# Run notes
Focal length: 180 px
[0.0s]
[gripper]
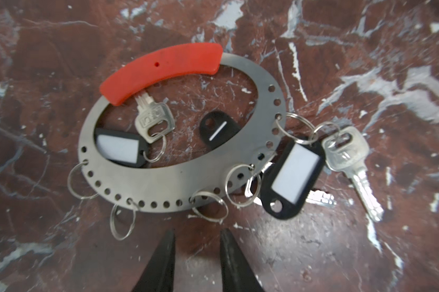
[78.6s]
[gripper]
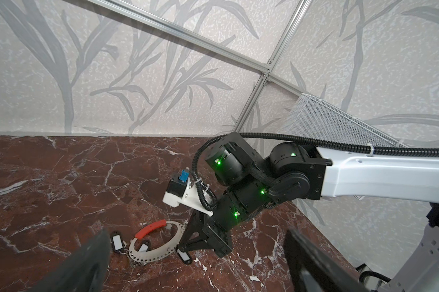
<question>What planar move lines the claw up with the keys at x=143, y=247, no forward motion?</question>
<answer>The gripper is lined up with the keys at x=143, y=247 once it moves 11.6 centimeters left and 28.9 centimeters down.</answer>
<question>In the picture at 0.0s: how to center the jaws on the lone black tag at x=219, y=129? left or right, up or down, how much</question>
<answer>For the TCP to aim directly at the lone black tag at x=219, y=129, the required in-plane correction is 1.5 centimeters right and 4.3 centimeters up.</answer>
